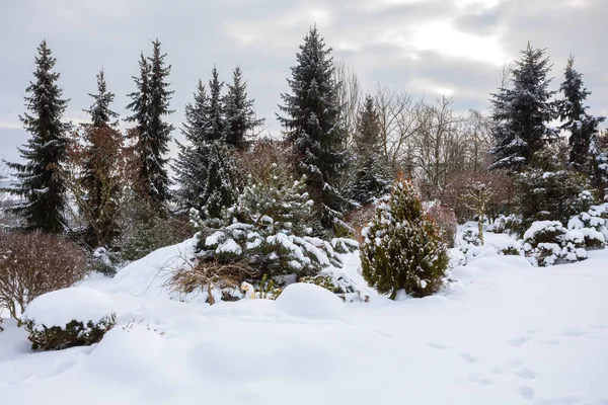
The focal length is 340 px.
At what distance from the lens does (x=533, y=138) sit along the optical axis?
1938cm

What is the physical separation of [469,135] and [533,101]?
403 inches

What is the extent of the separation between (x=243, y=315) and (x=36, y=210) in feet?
55.7

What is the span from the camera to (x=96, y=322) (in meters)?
3.62

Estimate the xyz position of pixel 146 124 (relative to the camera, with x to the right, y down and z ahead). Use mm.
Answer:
(-8480, -4226, 18500)

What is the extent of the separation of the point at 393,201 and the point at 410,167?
21.5 metres

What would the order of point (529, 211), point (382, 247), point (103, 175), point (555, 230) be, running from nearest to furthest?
point (382, 247) → point (555, 230) → point (529, 211) → point (103, 175)

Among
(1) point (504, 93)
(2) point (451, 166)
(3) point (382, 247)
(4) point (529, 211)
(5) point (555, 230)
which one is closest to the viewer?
(3) point (382, 247)

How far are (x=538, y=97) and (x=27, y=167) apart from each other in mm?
26826

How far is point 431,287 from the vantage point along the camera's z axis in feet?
16.8

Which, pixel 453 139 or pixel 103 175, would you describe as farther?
pixel 453 139

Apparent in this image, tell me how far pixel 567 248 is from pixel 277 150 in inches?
419

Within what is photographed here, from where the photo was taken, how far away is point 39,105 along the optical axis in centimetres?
1633

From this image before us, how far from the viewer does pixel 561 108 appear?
62.9 feet

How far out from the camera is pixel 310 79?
669 inches

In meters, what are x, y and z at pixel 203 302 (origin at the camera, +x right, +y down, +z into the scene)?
(-1.58, 1.56, 5.38)

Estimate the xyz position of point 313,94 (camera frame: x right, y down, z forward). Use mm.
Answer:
(463, -5190, 16531)

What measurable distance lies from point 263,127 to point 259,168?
17.8ft

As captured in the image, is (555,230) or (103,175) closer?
(555,230)

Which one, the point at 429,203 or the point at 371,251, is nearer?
the point at 371,251

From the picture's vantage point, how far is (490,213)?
2106cm

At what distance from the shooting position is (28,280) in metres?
4.73

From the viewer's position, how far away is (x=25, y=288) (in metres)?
4.79
